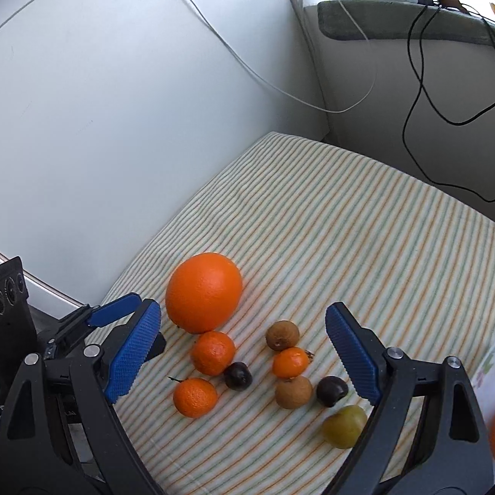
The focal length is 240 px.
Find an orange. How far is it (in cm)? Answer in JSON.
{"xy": [204, 288], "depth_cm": 17.9}
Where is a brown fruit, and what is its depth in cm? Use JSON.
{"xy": [295, 392], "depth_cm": 13.1}
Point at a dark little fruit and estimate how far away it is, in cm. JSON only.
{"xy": [331, 389], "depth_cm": 12.8}
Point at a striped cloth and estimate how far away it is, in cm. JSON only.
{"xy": [318, 224], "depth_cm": 22.4}
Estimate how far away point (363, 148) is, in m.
0.44
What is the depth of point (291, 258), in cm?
21.7
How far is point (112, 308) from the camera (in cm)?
19.2
